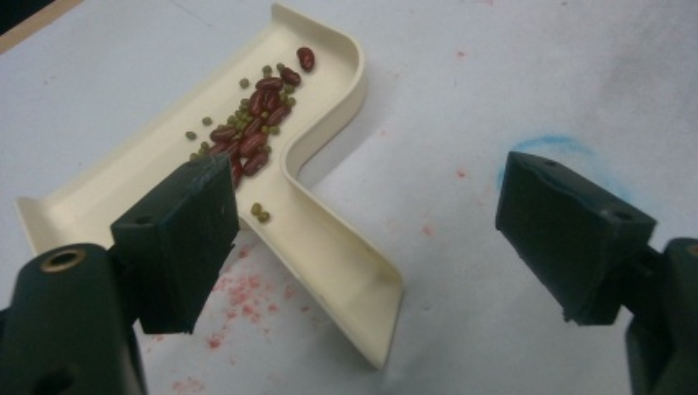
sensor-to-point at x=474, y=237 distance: 13.5 cm
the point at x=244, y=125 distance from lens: 18.5 cm
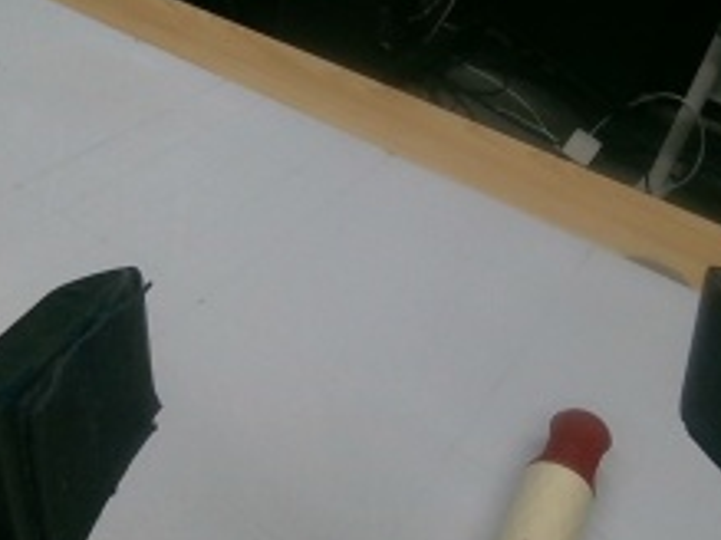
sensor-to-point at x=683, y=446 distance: 26.9 cm
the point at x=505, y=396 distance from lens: 27.9 cm
